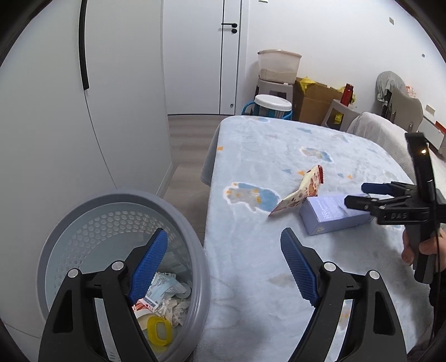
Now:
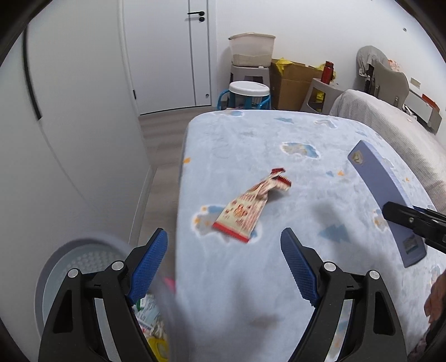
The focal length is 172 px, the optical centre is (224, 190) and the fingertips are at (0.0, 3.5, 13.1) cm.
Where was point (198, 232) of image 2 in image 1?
[229, 200]
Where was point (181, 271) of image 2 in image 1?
[212, 228]
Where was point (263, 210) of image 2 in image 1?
[284, 193]
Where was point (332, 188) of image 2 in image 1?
[341, 186]
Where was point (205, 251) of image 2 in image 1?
[235, 215]
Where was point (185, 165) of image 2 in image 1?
[218, 151]
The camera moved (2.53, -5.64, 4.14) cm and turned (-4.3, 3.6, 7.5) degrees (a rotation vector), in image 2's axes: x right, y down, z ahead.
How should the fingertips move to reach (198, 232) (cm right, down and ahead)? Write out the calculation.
In image 1: (229, 200)
Lens distortion: small
Without the rotation = (229, 200) rotated by (4.3, -3.6, -7.5) degrees = (219, 187)
Parallax in y = 187 - 232 = -45 px
Pixels from centre = 187 - 190 = -3 px
Depth = (focal length * move down - pixels from centre * move ahead) / parallax = (172 * (-5.64) - (-3) * 4.14) / (-45) = (-970.08 - (-12.42)) / (-45) = -957.66 / (-45) = 21.3 cm
Right of the camera = (x - centre x) * depth / focal length = (198 - 224) * 21.3 / 172 = -3.2 cm
Down from the camera = (y - centre y) * depth / focal length = (232 - 190) * 21.3 / 172 = 5.2 cm
Offset = (right, down, depth) - fingertips = (-3.2, 5.2, 21.3) - (0.0, 3.5, 13.1) = (-3.2, 1.7, 8.2) cm
Would closing now pinch that exact spot? no
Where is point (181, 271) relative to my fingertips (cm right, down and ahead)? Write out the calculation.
In image 1: (212, 228)
Lens distortion: too large to triangulate
Estimated depth ~ 17.5 cm
Right of the camera ~ -4.8 cm
Down from the camera ~ 9.2 cm
Offset = (right, down, depth) - fingertips = (-4.8, 9.2, 17.5) - (0.0, 3.5, 13.1) = (-4.8, 5.7, 4.4) cm
Would closing now pinch that exact spot? no
